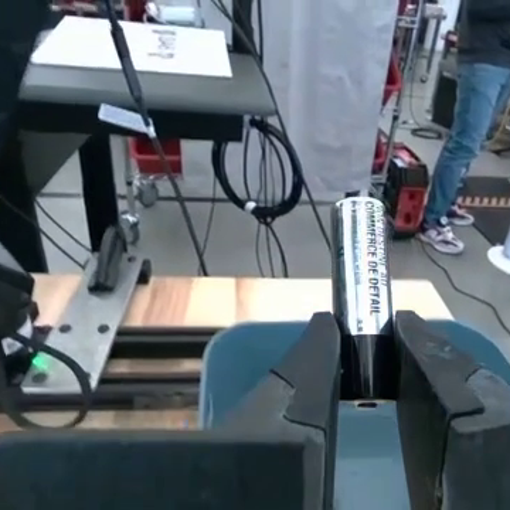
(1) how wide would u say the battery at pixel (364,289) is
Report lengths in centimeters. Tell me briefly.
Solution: The battery at pixel (364,289) is approximately 1.4 centimeters in width.
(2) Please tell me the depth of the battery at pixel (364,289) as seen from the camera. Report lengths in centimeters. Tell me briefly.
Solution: Relative to the camera, the battery at pixel (364,289) sits at a depth of 10.7 centimeters.
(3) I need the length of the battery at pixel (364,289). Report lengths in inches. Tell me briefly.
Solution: The actual length of the battery at pixel (364,289) is close to 1.9 inches.
